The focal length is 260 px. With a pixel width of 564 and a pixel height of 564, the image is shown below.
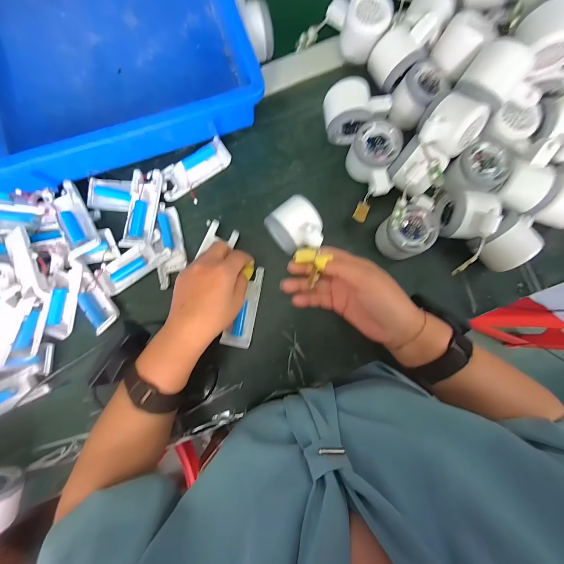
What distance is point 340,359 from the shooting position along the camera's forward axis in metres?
0.344

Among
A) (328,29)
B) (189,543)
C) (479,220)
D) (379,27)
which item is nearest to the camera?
(189,543)

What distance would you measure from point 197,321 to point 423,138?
1.084 feet

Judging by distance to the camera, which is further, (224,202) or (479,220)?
(224,202)

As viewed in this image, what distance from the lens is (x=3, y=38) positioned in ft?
1.191

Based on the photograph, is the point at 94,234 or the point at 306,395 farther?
the point at 94,234

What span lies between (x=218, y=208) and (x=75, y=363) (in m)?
0.286

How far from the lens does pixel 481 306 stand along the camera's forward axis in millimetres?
345

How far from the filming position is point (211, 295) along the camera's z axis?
0.264 meters

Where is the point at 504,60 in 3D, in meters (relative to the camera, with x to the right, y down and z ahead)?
(0.250, -0.248, 0.287)

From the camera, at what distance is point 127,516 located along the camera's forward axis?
0.221 m

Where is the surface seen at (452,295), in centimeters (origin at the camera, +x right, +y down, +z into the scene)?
(23.5, 1.9, 35.2)

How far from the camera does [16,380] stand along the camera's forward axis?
1.069ft

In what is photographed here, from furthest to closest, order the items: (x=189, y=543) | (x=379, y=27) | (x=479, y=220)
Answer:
(x=379, y=27), (x=479, y=220), (x=189, y=543)

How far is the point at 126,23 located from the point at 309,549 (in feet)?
2.104

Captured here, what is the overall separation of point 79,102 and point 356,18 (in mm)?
389

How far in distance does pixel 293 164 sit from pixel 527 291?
0.363 meters

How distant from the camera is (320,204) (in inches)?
14.25

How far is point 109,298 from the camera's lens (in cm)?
34.3

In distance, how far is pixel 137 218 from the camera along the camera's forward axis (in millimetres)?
334

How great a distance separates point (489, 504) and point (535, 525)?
2.3 centimetres

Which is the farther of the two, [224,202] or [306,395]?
[224,202]

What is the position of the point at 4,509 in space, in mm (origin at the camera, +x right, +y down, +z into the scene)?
(-327, 269, 302)
